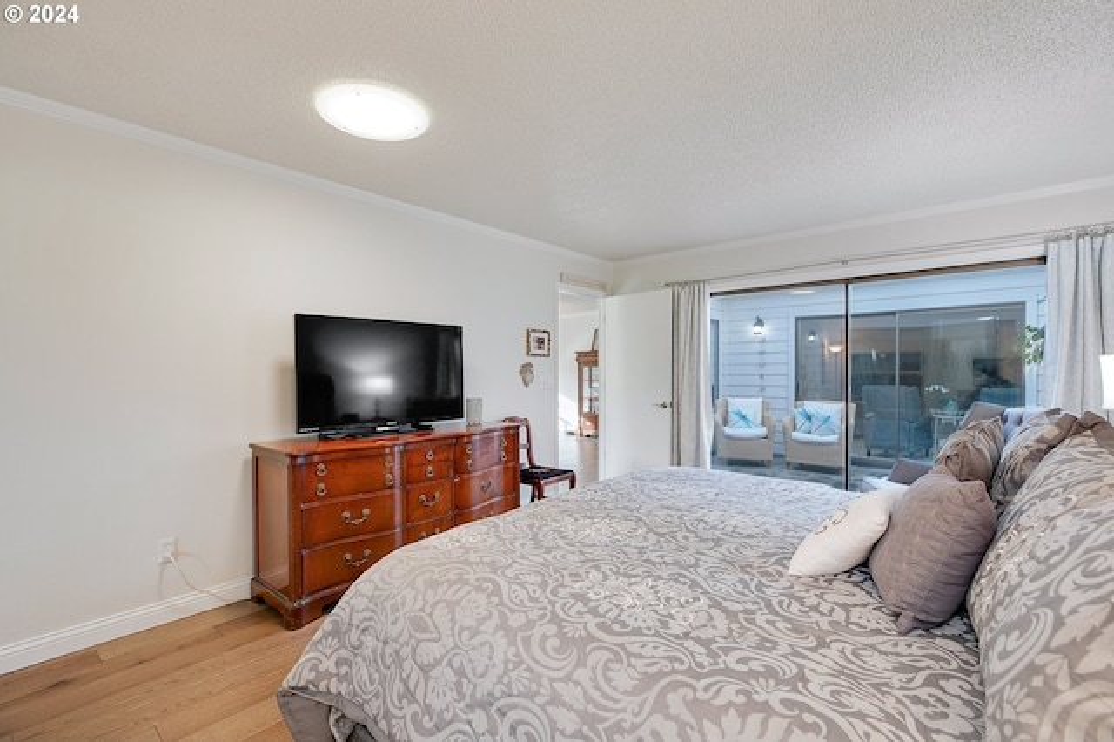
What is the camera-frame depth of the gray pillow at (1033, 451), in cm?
133.1
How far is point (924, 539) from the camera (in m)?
1.06
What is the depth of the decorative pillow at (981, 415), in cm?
248.0
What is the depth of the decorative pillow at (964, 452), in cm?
146.1
